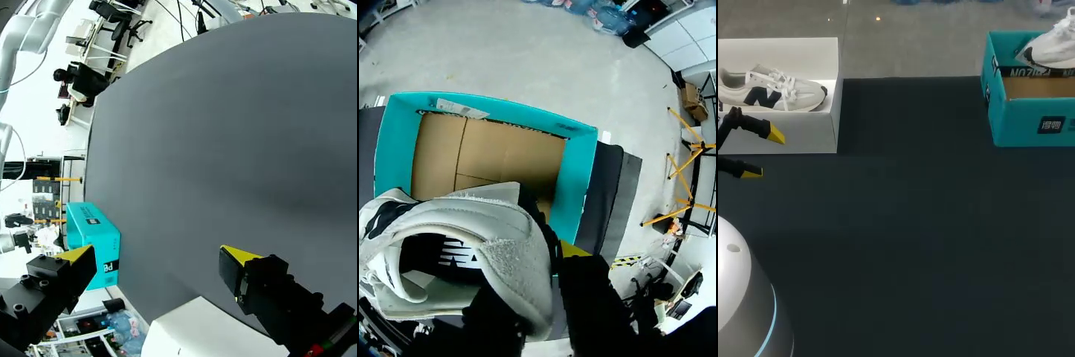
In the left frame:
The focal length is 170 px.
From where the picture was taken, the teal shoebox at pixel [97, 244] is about 56.4 centimeters away.
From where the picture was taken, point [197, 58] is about 38.5 centimeters away.
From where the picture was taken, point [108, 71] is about 290.0 centimeters away.
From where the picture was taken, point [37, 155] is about 226.6 centimeters away.
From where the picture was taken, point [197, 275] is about 35.8 centimeters away.
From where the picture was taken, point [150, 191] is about 50.1 centimeters away.
